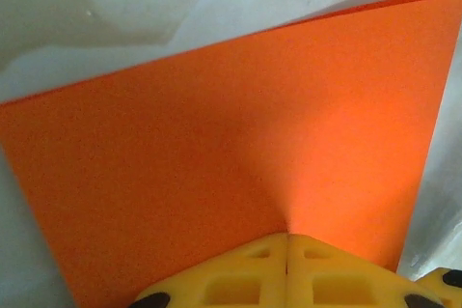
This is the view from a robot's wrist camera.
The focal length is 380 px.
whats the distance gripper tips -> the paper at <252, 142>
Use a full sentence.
The straight-line distance between the gripper tips and the paper at <252, 142> is 3.7 cm.

